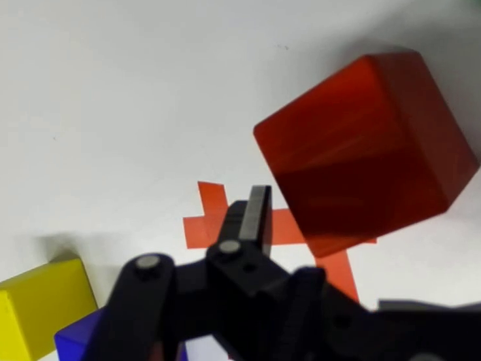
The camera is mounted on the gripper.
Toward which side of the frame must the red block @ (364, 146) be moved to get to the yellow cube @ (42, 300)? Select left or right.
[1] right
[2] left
[2] left
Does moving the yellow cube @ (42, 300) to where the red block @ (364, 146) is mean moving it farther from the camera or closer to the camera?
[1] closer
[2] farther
[1] closer
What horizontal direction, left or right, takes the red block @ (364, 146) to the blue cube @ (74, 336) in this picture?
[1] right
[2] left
[2] left
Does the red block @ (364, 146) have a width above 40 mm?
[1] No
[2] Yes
[2] Yes
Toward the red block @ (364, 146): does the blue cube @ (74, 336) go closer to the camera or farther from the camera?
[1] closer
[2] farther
[1] closer
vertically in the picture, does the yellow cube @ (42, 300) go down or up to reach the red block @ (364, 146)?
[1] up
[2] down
[1] up
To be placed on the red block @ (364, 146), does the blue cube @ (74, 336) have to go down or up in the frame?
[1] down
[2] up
[2] up
